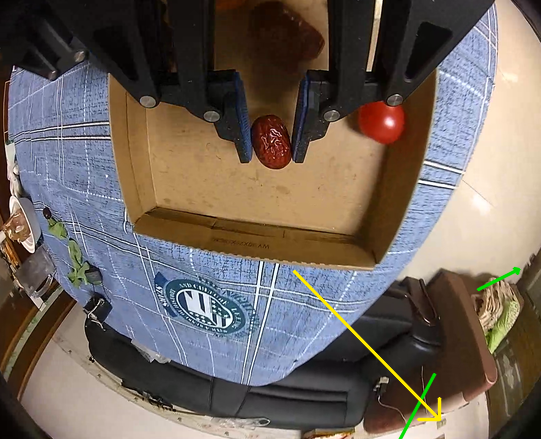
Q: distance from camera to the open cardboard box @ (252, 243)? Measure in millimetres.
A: 154
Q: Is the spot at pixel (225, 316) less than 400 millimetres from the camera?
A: yes
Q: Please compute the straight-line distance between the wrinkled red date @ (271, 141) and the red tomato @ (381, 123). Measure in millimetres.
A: 65
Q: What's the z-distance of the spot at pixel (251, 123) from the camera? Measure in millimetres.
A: 131
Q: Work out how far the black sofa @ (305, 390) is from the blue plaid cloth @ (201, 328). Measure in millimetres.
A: 1061
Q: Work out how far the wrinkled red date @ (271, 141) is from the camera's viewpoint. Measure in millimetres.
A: 115
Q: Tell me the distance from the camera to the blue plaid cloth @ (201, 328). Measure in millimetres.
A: 296
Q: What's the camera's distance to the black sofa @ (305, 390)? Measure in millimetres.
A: 904
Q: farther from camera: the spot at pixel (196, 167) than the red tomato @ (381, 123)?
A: yes
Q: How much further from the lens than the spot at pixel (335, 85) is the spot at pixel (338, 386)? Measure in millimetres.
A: 850
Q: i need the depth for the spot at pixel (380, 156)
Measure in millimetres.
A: 130
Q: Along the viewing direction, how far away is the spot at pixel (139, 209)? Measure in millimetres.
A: 162
